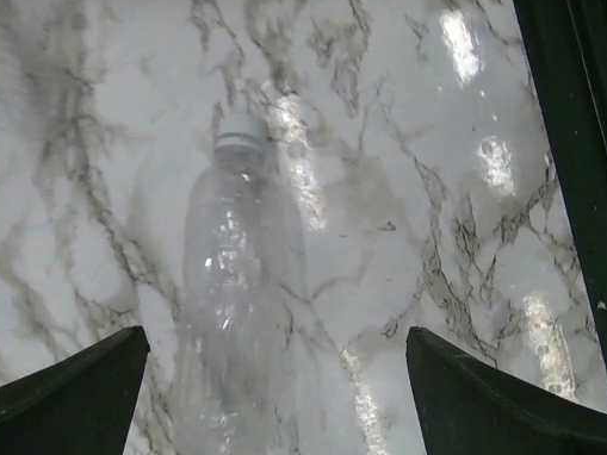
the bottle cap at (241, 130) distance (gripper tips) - 22.5 cm
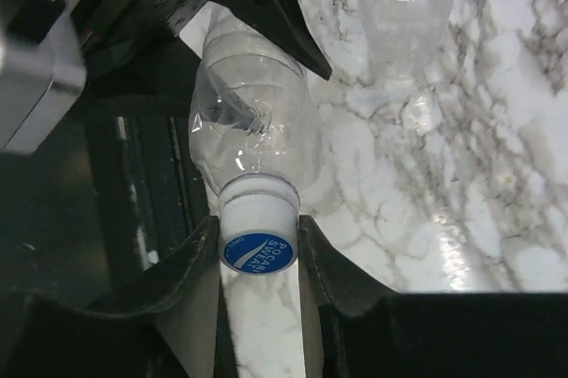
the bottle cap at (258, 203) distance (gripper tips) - 1.8 cm
